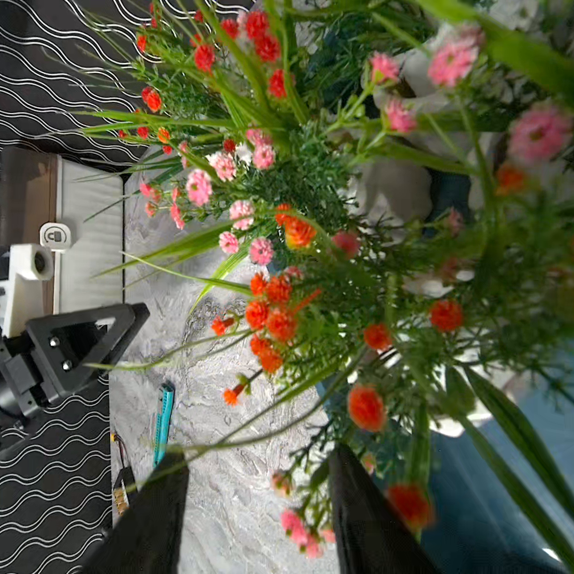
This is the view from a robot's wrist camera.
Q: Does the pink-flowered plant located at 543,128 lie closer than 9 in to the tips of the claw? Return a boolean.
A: true
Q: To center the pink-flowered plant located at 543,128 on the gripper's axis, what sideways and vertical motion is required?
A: right 2.5 in; up 3.3 in
